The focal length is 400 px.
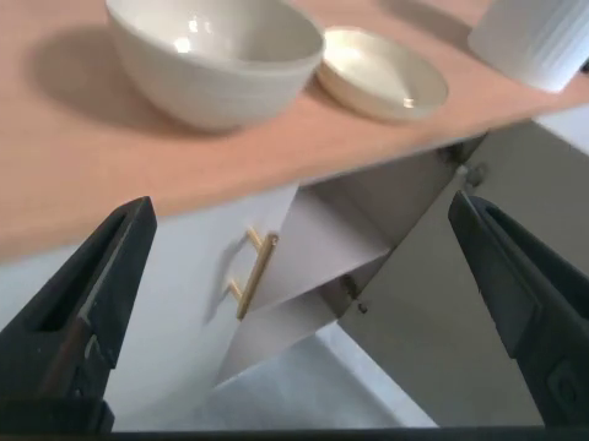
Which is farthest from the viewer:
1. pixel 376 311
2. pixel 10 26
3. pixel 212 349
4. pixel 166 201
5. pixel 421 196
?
pixel 376 311

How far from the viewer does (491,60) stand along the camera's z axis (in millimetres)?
562

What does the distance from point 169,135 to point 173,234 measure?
66 mm

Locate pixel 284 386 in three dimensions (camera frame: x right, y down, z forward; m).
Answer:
(-0.026, 0.394, 0.937)

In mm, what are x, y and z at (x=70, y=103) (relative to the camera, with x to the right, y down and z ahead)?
(-136, -71, 234)

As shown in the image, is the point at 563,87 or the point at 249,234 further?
the point at 563,87

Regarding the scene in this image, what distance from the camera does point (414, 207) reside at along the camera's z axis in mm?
718

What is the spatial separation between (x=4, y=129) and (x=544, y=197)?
613 millimetres

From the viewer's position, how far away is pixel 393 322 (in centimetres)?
83.9

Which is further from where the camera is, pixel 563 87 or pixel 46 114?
pixel 563 87

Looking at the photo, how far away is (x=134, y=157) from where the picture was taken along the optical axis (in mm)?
220

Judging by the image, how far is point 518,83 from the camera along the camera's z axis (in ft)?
1.828

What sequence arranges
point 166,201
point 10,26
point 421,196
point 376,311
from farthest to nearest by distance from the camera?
point 376,311
point 421,196
point 10,26
point 166,201

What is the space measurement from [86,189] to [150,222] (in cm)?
9.7

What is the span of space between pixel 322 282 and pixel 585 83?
1.787 ft

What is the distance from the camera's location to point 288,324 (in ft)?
2.997

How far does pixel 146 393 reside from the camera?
1.693 ft

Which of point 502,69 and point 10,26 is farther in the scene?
point 502,69

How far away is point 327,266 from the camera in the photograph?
70.5 cm

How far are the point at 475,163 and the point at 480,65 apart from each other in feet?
0.453

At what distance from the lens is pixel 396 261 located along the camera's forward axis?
0.775m

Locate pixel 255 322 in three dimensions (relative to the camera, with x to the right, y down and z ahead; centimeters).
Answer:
(-8.7, 22.8, 88.3)

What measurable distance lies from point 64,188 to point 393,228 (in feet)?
2.143
